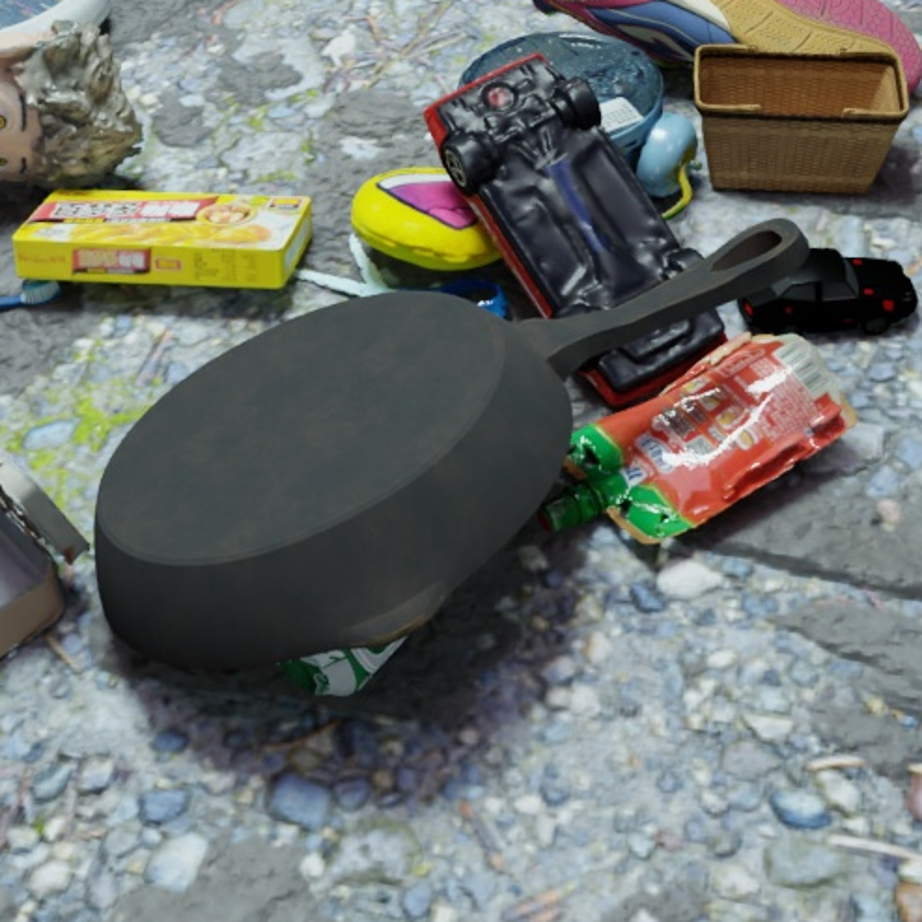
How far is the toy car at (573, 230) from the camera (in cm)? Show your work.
Edges: (479, 76), (675, 379)
Physical size ≈ 18.5 cm
Size in the image = sqrt((675 - 479)^2 + (379 - 76)^2) = 361 px
Focal length ≈ 1710 px
Distance = focal length * physical size / size in the image = 1710 * 18.5 / 361 = 87.6 cm
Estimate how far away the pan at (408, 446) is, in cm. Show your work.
Edges: (155, 402), (795, 271)
Physical size ≈ 29.2 cm
Size in the image = sqrt((795 - 155)^2 + (402 - 271)^2) = 653 px
Distance = focal length * physical size / size in the image = 1710 * 29.2 / 653 = 76.5 cm
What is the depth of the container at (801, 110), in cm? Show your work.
Edges: (694, 102), (909, 108)
Physical size ≈ 12.0 cm
Size in the image = sqrt((909 - 694)^2 + (108 - 102)^2) = 215 px
Distance = focal length * physical size / size in the image = 1710 * 12.0 / 215 = 95.4 cm
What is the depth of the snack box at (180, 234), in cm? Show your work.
Edges: (14, 234), (309, 243)
Physical size ≈ 16.3 cm
Size in the image = sqrt((309 - 14)^2 + (243 - 234)^2) = 295 px
Distance = focal length * physical size / size in the image = 1710 * 16.3 / 295 = 94.5 cm
